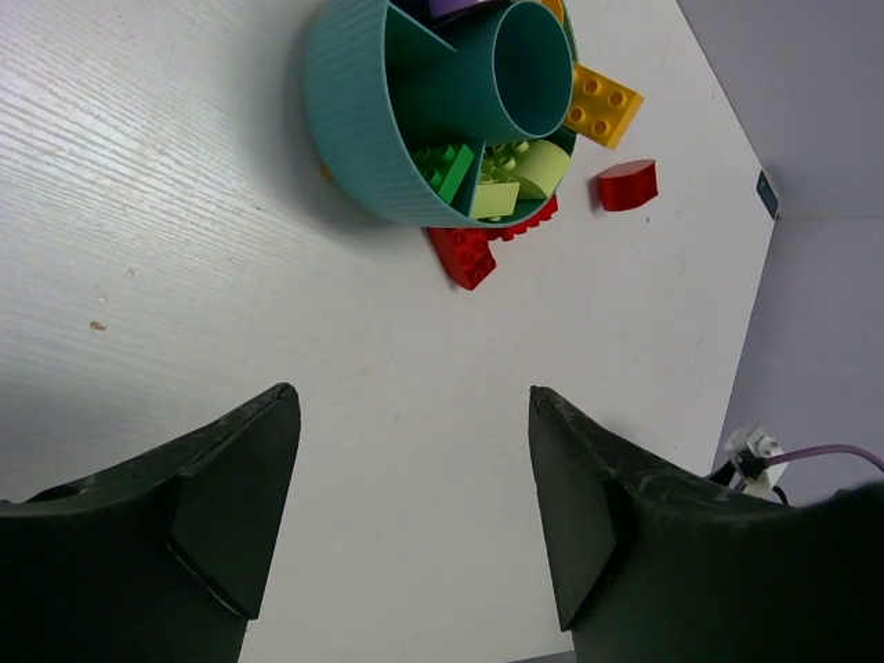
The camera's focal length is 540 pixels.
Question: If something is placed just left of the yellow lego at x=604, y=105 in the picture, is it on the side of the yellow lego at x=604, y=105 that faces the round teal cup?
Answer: yes

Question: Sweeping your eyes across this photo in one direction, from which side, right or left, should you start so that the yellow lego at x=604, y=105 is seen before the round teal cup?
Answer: right

